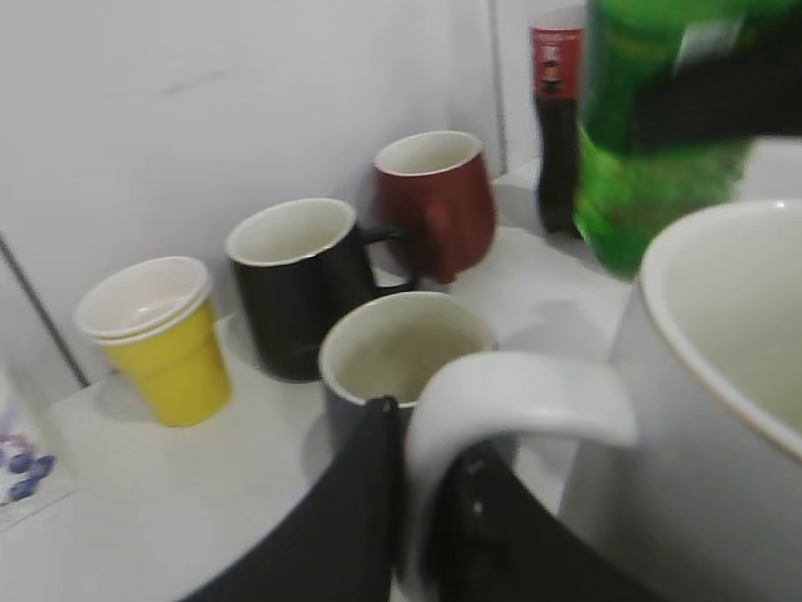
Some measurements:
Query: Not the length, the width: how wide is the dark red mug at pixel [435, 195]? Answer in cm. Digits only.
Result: 8.1
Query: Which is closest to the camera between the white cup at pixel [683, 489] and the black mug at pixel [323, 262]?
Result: white cup
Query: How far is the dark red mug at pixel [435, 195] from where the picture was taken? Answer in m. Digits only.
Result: 0.423
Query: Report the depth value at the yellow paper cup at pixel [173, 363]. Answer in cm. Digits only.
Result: 34.8
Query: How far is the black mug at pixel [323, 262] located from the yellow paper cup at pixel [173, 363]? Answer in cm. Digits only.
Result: 10.1
